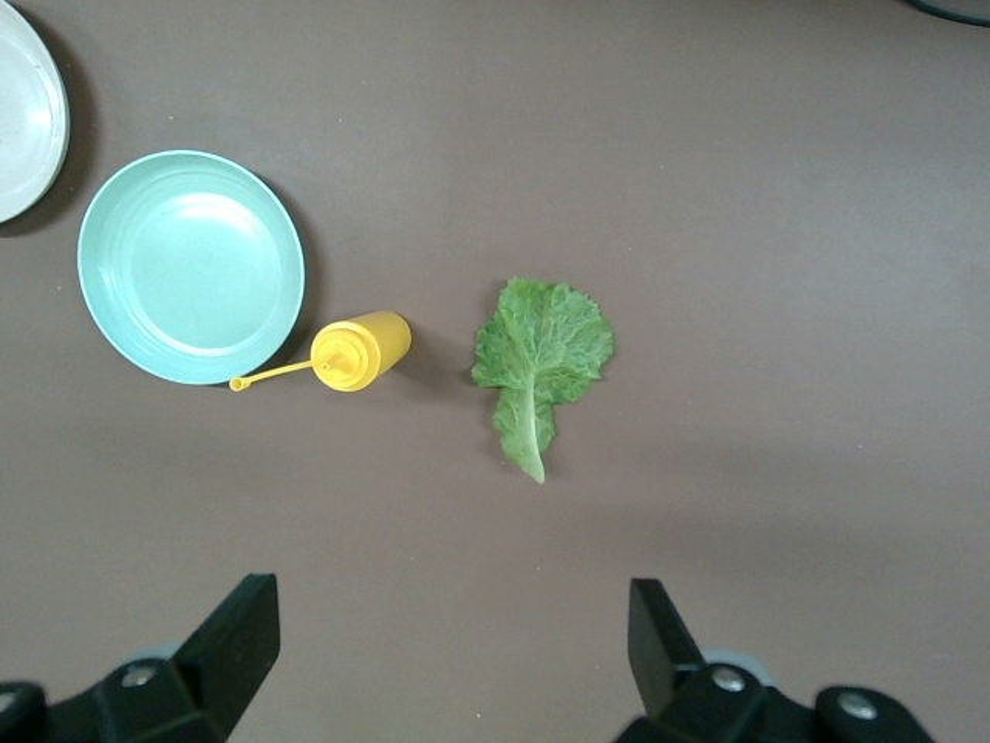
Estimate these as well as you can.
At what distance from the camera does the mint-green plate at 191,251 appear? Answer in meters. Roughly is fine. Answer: 0.53 meters
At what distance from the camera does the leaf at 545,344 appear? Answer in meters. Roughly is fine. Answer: 0.52 meters
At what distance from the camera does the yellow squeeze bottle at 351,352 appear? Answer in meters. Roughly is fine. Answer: 0.39 meters
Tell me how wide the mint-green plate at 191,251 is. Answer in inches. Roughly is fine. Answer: 8 inches
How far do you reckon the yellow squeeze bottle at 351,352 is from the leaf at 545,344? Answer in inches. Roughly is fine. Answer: 7 inches
